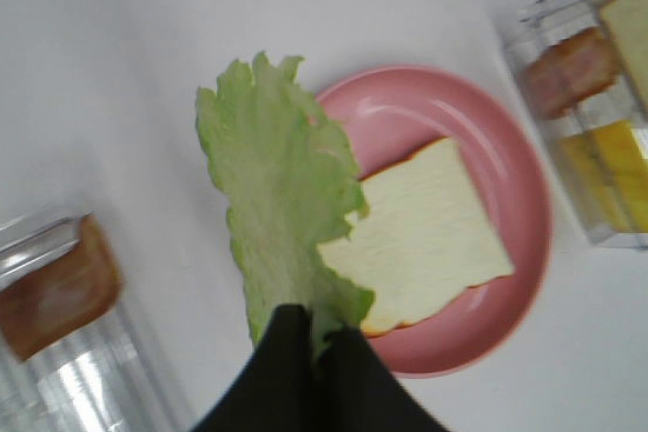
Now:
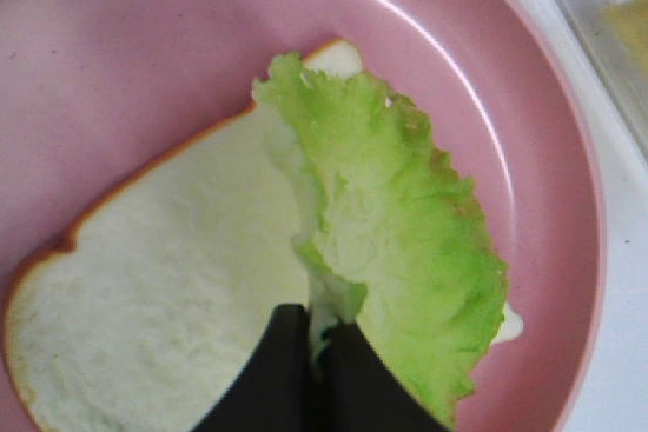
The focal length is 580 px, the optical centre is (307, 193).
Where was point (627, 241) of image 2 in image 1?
[565, 253]
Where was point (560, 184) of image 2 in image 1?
[536, 210]
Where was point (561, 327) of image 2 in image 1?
[533, 274]
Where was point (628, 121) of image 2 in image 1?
[569, 194]
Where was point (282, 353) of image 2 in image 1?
on the gripper
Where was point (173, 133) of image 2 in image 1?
[373, 161]
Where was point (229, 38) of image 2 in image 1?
[399, 126]
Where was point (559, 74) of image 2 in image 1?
[538, 161]
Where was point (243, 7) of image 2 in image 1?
[407, 115]
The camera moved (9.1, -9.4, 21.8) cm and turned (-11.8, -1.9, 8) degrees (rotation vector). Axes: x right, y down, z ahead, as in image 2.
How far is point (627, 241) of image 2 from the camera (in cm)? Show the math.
Match in image 1: (565, 253)
Lens distortion: small
With the camera's turn undone = (565, 253) rotated by (11.8, 1.9, -8) degrees = (588, 95)
Shift in y = 95 - 241 = -146 px
Pixels from centre = 95 - 193 = -98 px
Depth = (focal length * move down - pixels from centre * move ahead) / shift = (580 * (-9.4) - (-98) * 21.8) / (-146) = (-5452 - (-2136.4)) / (-146) = -3315.6 / (-146) = 22.7 cm
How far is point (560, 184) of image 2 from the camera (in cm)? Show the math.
Match in image 1: (536, 210)
Lens distortion: small
With the camera's turn undone = (536, 210) rotated by (11.8, 1.9, -8) degrees = (555, 54)
Shift in y = 54 - 184 = -130 px
Pixels from centre = 54 - 193 = -139 px
Depth = (focal length * move down - pixels from centre * move ahead) / shift = (580 * (-9.4) - (-139) * 21.8) / (-130) = (-5452 - (-3030.2)) / (-130) = -2421.8 / (-130) = 18.6 cm
